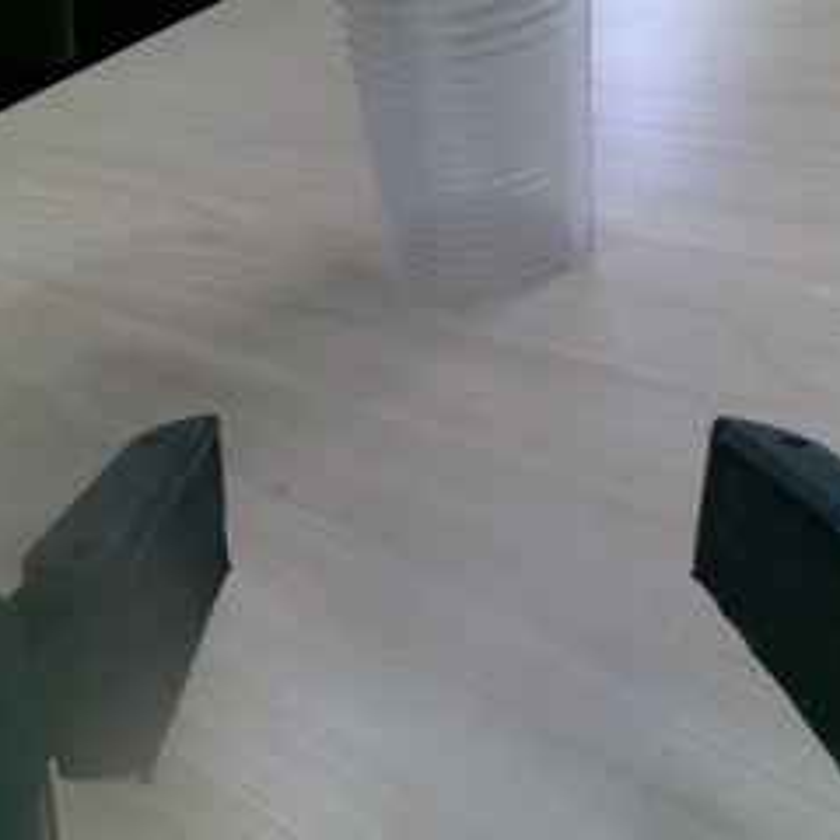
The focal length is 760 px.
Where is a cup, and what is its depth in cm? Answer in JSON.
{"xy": [470, 64], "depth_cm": 19.4}
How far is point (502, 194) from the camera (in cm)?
21.7
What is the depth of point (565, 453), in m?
0.187
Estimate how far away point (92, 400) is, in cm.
24.0
